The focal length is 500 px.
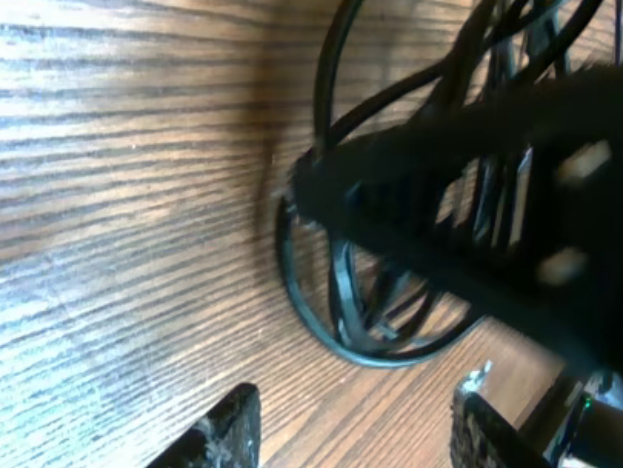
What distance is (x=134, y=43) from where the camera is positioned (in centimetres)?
11.2

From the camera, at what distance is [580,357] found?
99mm

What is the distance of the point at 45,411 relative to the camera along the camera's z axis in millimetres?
119

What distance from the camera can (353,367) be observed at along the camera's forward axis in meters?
0.209

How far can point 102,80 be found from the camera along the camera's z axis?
109 millimetres

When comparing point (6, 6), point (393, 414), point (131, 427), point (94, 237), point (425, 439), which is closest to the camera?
point (6, 6)

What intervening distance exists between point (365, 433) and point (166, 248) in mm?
147

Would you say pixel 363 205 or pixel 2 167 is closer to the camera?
pixel 2 167

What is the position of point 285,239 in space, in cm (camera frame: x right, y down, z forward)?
(-0.8, 0.2, 15.9)

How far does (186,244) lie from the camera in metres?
0.135

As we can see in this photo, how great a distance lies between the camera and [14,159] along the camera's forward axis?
0.102 meters

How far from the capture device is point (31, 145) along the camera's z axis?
0.339 ft

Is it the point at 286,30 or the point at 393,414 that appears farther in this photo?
the point at 393,414

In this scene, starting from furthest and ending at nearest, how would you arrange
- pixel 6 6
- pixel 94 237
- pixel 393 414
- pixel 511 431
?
pixel 393 414 > pixel 94 237 > pixel 6 6 > pixel 511 431

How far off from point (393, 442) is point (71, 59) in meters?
0.225

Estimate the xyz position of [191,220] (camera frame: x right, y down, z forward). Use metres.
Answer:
(-0.031, -0.003, 0.134)

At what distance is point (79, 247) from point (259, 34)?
0.228ft

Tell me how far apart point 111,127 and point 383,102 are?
0.091 meters

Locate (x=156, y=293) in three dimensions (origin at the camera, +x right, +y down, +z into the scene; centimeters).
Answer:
(-3.9, 1.5, 13.2)

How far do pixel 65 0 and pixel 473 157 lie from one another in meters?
0.086

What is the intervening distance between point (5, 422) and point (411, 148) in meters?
0.106

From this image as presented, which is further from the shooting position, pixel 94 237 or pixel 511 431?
pixel 94 237

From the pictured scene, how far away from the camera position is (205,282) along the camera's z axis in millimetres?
142
